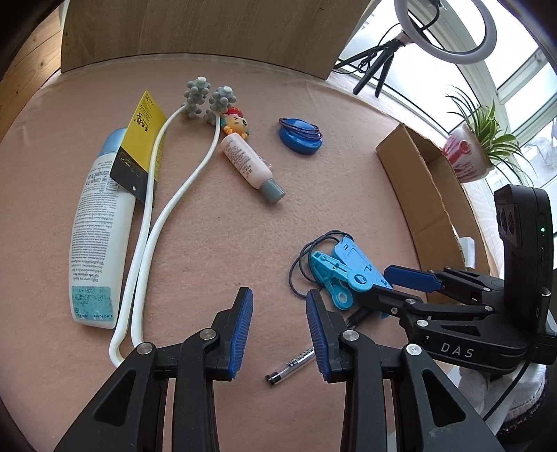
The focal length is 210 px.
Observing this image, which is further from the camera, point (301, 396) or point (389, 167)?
point (389, 167)

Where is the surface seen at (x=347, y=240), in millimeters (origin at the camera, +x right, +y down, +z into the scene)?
(59, 3, 180)

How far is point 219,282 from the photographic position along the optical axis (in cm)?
13.8

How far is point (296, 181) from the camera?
19.9cm

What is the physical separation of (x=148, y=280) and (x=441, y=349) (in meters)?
0.180

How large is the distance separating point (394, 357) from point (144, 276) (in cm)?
13.7

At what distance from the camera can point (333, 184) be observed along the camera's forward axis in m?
0.219

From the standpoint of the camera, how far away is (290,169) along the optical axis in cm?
20.3

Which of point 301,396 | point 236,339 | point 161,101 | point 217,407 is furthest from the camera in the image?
point 161,101

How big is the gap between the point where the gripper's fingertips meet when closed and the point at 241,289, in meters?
0.028

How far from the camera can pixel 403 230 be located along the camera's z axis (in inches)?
9.54

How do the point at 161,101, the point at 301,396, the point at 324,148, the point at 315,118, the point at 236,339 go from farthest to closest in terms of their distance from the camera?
the point at 315,118 > the point at 324,148 > the point at 161,101 > the point at 301,396 > the point at 236,339

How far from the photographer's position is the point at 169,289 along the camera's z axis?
0.123 metres

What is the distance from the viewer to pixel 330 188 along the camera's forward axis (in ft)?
0.702

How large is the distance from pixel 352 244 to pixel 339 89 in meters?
0.373

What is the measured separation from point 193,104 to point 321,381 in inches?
10.50

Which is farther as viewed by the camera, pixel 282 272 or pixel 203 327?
pixel 282 272

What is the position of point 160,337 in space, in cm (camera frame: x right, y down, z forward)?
(-7.5, 6.3, 10.9)

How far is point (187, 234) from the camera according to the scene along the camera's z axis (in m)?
0.142

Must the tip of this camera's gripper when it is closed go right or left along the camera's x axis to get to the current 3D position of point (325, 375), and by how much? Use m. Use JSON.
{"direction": "right", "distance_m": 0.017}

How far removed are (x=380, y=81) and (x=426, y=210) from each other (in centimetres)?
43.6

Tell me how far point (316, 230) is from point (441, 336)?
0.132m

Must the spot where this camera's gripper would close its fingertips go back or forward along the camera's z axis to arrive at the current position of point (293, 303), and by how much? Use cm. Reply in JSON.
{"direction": "forward", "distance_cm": 2.2}

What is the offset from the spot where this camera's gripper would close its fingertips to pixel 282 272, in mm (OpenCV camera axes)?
(3, -8, 28)

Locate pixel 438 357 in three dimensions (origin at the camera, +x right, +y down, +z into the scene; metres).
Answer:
(0.087, 0.066, 0.078)

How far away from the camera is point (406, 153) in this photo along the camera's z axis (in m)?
0.236
